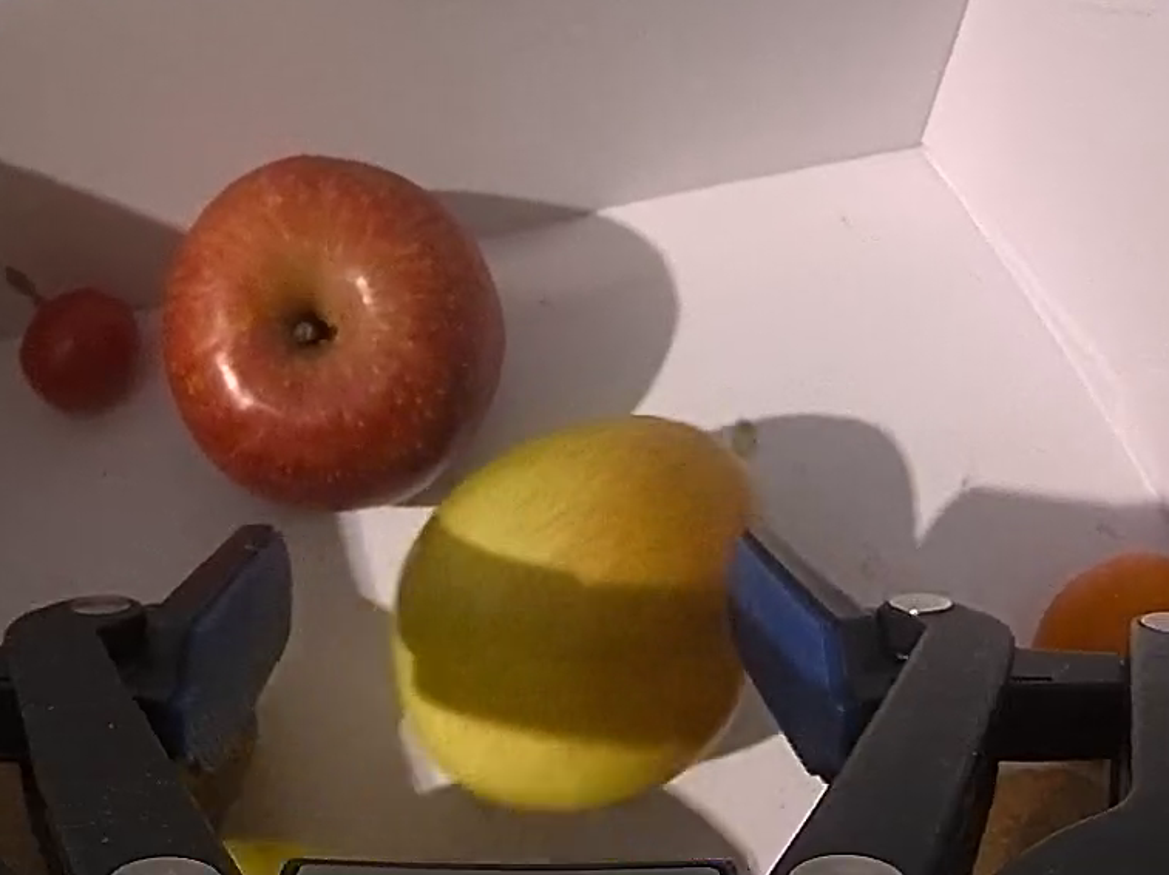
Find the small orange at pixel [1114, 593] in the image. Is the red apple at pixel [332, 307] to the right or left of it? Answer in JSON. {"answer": "left"}
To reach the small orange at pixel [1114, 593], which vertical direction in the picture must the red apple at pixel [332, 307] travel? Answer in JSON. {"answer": "down"}
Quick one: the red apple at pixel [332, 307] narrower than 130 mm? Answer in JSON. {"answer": true}
